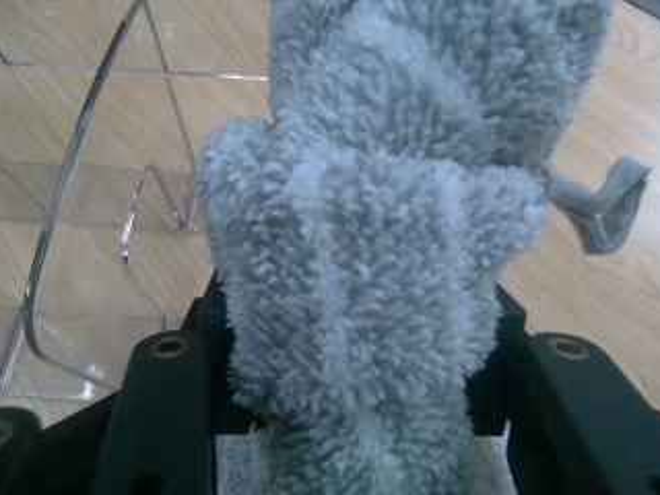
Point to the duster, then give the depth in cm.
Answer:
[370,256], 6.7 cm

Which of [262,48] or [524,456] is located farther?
[262,48]

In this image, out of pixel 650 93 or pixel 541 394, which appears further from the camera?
pixel 650 93

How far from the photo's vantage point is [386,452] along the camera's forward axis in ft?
0.23

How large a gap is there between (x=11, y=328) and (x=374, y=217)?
0.816 feet

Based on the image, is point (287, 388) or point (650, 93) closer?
point (287, 388)

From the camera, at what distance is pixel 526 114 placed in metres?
0.07

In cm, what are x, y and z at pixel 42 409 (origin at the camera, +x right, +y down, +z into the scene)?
(-14.4, 8.1, 21.5)

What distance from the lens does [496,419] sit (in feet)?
0.26

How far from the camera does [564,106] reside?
67 mm

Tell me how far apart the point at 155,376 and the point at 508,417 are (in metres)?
0.06

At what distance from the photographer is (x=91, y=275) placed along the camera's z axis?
0.25 m

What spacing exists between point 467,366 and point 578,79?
46 mm

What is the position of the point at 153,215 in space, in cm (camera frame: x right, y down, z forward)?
(-10.8, -2.0, 26.7)

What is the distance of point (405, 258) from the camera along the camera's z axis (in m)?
0.07

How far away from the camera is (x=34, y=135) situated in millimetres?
288

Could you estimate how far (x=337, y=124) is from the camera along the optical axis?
69mm

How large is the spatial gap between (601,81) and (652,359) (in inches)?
8.15
